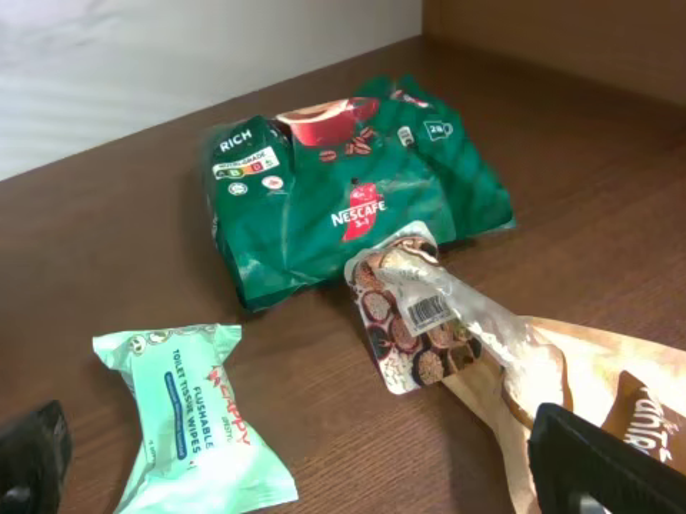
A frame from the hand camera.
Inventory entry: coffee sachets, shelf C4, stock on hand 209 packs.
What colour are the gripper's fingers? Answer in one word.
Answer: Black
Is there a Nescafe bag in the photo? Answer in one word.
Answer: Yes
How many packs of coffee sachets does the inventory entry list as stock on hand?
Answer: The entry lists 209 packs of coffee sachets on hand.
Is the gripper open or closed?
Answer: The gripper is open.
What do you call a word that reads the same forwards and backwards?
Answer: A word that reads the same in both directions is called a palindrome.
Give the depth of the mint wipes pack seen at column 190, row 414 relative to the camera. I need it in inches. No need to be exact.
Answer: 8 in
